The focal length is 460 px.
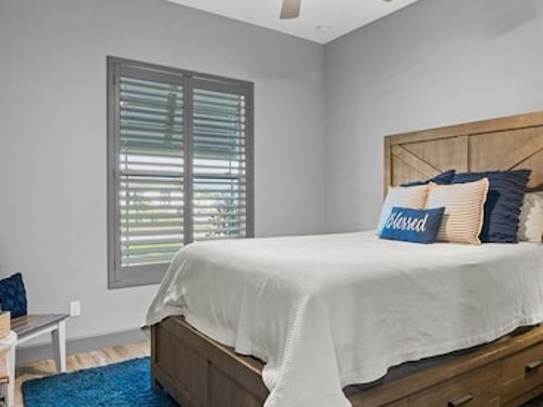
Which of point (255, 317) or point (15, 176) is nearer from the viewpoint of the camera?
point (255, 317)

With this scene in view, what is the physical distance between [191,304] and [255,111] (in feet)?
8.71

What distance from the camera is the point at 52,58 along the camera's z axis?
149 inches

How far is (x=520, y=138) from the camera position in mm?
3013

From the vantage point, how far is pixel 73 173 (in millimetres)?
3876

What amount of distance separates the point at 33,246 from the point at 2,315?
248cm

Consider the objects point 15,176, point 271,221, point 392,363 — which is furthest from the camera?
point 271,221

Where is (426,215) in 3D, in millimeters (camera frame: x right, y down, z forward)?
(1004, 76, 2884)

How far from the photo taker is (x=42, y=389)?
3.06m

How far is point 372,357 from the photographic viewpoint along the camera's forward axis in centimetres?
177

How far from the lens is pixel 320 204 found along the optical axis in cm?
518

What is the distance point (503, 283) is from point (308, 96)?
3.33m

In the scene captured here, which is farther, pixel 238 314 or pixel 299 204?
pixel 299 204

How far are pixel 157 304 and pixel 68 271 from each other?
4.46 ft

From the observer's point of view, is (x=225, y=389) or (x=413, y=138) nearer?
(x=225, y=389)

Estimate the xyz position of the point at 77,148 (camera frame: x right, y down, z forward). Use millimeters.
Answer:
(-1517, -440, 3890)

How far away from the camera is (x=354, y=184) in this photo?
475 cm

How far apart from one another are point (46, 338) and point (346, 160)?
310 cm

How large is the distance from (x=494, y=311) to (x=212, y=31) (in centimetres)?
354

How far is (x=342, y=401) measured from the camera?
165cm

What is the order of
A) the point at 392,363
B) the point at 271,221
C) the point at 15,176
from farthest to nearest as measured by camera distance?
the point at 271,221
the point at 15,176
the point at 392,363

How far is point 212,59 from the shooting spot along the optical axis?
4.48 metres

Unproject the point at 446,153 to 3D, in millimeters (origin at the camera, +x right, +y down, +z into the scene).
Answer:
(1405, -404, 3567)
